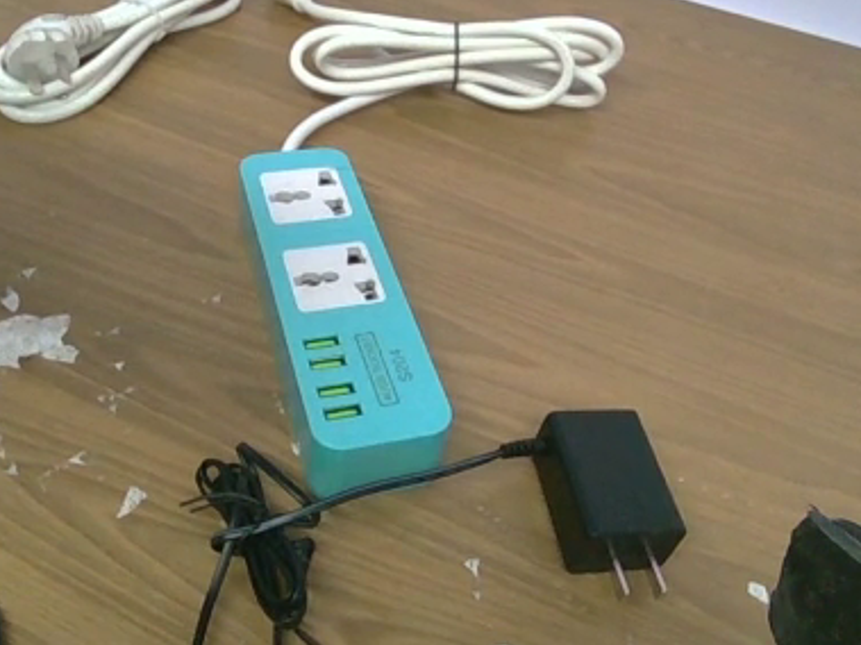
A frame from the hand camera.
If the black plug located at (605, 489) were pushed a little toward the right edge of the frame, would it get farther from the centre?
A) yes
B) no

A) yes

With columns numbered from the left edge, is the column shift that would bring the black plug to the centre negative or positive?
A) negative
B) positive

A) negative

